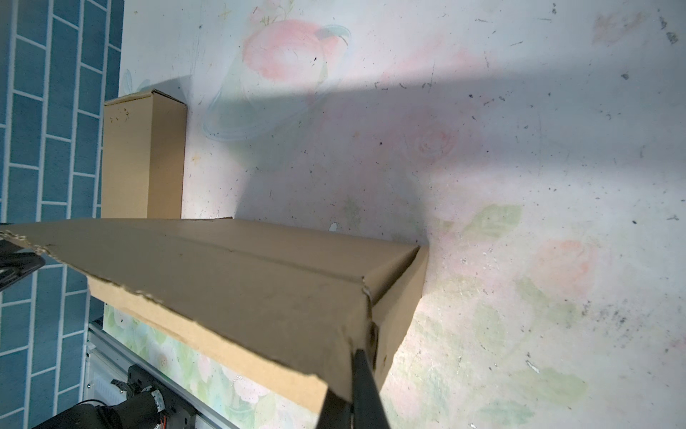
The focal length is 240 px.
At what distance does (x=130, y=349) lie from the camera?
0.505m

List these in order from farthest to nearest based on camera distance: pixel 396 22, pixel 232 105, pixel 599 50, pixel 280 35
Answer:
1. pixel 232 105
2. pixel 280 35
3. pixel 396 22
4. pixel 599 50

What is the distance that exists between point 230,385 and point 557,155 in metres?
0.491

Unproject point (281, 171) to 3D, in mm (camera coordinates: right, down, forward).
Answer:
(-93, -68, 334)

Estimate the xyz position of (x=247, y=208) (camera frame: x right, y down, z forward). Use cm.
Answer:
(-15.1, -2.1, 36.1)

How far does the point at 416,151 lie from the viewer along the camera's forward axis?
0.257m

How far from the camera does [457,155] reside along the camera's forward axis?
240 mm

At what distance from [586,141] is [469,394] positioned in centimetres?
23.5

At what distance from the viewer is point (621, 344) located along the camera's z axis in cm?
18.8

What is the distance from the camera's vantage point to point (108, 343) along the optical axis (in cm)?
53.5

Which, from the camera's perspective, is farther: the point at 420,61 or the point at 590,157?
the point at 420,61

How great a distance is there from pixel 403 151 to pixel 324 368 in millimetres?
232

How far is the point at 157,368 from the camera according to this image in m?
0.458

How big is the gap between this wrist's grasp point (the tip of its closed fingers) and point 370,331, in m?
0.016

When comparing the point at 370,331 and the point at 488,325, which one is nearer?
the point at 370,331

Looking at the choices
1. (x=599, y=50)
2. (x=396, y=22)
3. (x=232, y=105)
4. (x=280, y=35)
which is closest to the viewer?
(x=599, y=50)

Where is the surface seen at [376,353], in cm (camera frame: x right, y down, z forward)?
(1.2, 5.2, 10.5)

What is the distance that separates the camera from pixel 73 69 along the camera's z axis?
0.511 meters

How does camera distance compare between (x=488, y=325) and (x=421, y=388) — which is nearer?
(x=488, y=325)

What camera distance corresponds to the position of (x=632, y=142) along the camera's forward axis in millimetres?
187

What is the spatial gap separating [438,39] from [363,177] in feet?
0.498

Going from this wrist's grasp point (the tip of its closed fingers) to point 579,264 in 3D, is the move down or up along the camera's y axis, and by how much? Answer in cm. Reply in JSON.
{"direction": "up", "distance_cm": 2.0}

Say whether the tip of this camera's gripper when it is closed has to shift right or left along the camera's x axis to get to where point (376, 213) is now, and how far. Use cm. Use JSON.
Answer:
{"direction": "right", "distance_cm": 3.3}

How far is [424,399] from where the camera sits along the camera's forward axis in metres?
0.250

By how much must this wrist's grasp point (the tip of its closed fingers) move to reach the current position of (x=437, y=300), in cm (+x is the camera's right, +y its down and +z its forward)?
(9.1, 2.2, 15.1)

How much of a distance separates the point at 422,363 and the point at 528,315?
10.9 centimetres

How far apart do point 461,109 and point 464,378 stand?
0.245 meters
